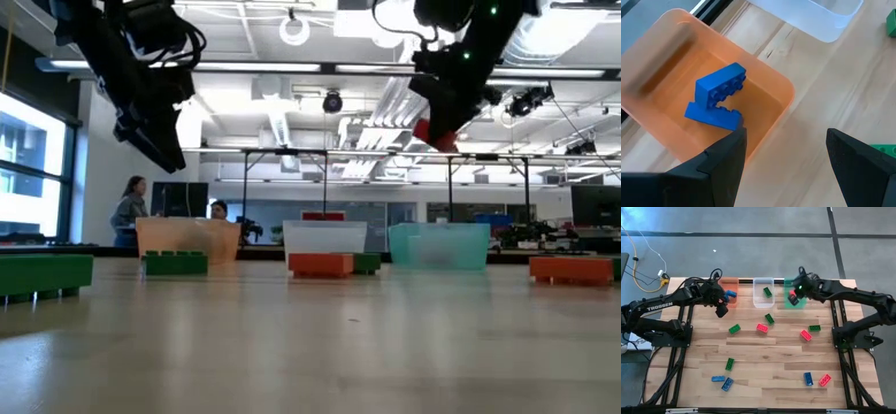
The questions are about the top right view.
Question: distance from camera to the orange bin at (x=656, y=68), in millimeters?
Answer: 267 millimeters

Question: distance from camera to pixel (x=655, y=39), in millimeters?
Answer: 241 millimeters

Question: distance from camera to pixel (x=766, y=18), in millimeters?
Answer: 287 millimeters

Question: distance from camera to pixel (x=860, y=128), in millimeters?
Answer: 228 millimeters

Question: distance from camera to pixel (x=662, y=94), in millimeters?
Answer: 272 millimeters

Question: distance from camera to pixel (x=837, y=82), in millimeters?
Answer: 247 millimeters

